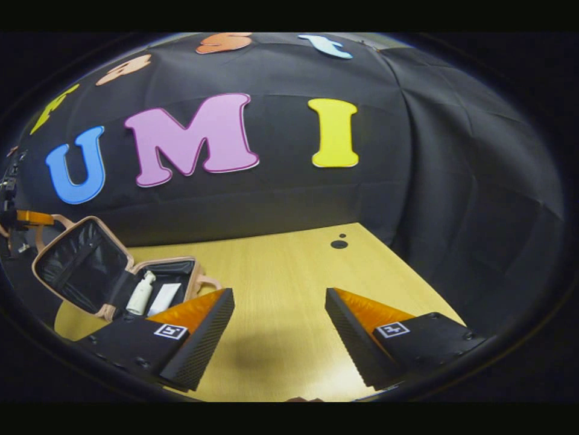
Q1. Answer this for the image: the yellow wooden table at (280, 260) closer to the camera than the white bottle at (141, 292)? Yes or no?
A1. No.

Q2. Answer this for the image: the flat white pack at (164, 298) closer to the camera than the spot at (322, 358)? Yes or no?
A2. No.

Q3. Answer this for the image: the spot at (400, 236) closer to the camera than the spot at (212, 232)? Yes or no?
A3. No.

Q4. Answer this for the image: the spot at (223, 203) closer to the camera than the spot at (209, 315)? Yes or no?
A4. No.

